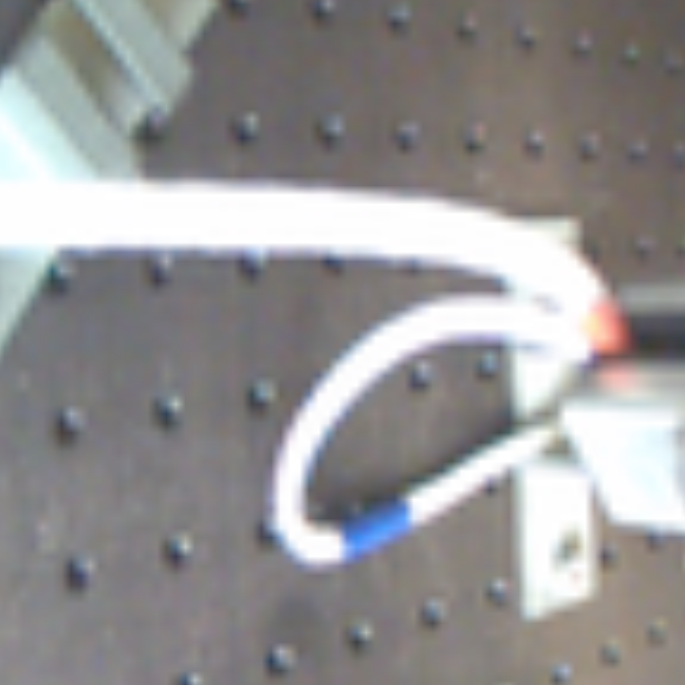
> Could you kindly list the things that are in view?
In view are a thick white cable, a thinner looped white cable with a blue band, a reddish-orange piece, some pale metal-looking parts and a dark board with holes.
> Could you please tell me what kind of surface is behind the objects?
It is a dark brownish-grey board with rows of small, evenly spaced holes.
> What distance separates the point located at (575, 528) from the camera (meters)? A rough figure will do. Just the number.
0.31
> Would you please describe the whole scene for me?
A thick white cable comes in from the left and meets a reddish-orange spot on the right, where a thinner white cable loops down and back and carries a blue band. Pale metal-looking parts appear at the upper left and on the right. Behind everything is a dark board dotted with holes, and the image is rather blurry.
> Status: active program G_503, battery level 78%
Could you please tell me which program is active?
The active program is G_503.
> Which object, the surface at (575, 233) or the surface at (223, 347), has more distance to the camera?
surface at (575, 233)
